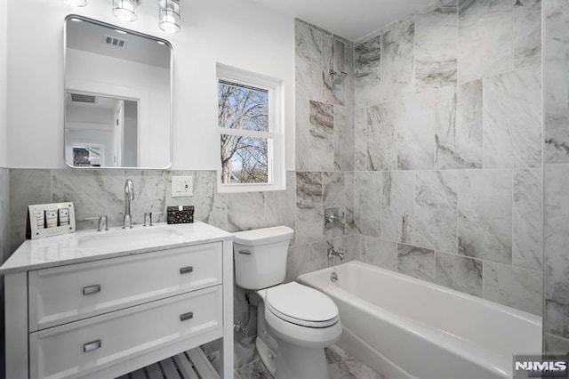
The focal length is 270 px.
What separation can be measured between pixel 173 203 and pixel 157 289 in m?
0.64

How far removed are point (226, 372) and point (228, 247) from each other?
0.61 m

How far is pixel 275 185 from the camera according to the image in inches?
86.0

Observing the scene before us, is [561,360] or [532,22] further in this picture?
[532,22]

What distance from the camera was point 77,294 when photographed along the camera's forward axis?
95 centimetres

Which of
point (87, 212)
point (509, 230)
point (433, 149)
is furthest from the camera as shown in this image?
point (433, 149)

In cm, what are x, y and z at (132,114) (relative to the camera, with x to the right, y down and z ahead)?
(-88, -43, 153)

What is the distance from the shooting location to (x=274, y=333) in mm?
1483

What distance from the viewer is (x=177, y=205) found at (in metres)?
1.64

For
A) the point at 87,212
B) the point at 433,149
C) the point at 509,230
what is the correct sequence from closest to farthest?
the point at 87,212, the point at 509,230, the point at 433,149

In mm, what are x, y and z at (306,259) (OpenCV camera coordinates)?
(187, 600, 2277)

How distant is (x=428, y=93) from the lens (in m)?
2.06

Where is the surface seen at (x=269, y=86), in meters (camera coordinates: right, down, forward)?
(-0.12, -0.85, 2.19)

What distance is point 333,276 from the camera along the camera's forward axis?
90.0 inches

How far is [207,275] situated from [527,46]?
88.1 inches

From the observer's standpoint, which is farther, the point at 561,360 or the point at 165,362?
the point at 165,362

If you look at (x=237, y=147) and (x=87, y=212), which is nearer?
(x=87, y=212)

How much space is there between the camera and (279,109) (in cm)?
220

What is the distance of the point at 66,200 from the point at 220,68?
1263 millimetres

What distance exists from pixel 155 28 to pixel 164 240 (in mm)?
1273

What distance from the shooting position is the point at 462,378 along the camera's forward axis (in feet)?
3.99

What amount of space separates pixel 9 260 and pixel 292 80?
79.0 inches

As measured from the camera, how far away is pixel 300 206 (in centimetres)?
225
